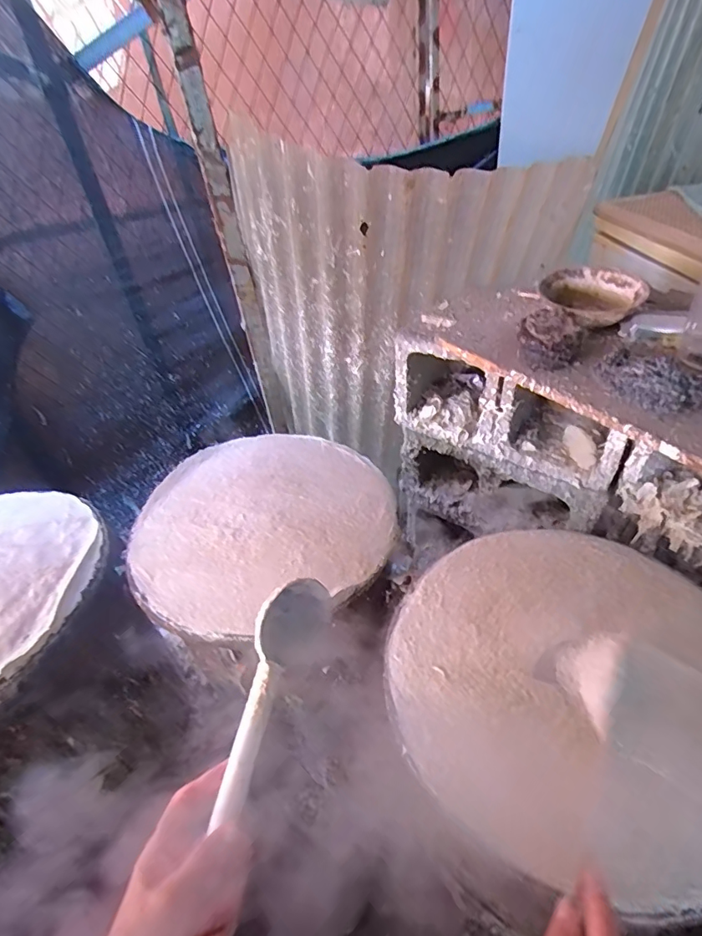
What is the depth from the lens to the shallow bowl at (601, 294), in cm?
72.6
